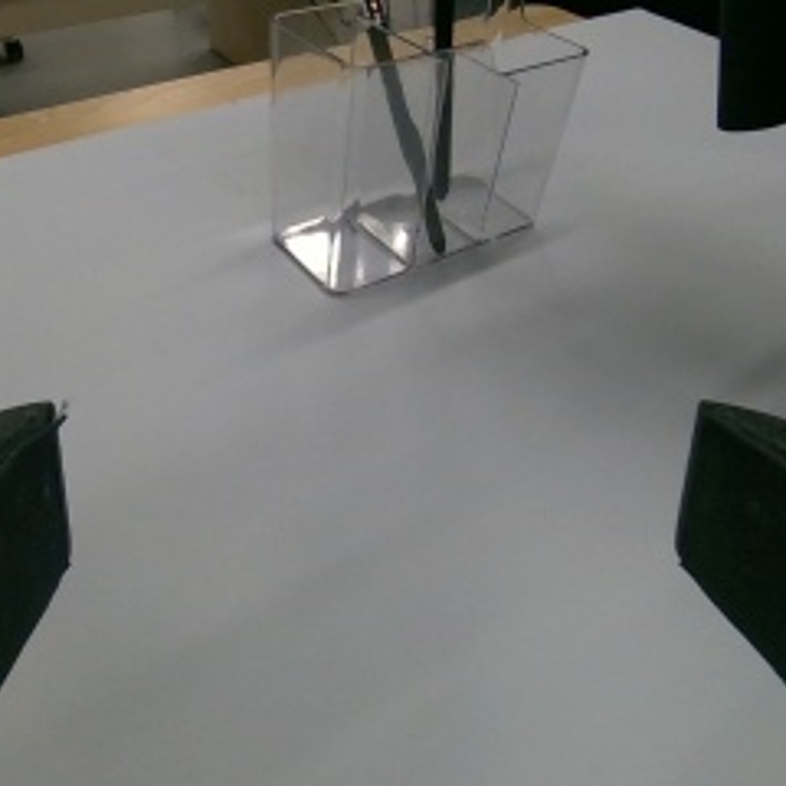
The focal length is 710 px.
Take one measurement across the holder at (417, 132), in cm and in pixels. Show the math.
Real size: about 13.3 cm
Edge pixels: (273, 147), (558, 147)
Size in the image = 558 - 273 = 285 px
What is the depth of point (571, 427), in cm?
26.6
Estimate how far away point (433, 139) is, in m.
0.284
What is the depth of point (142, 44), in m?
2.091
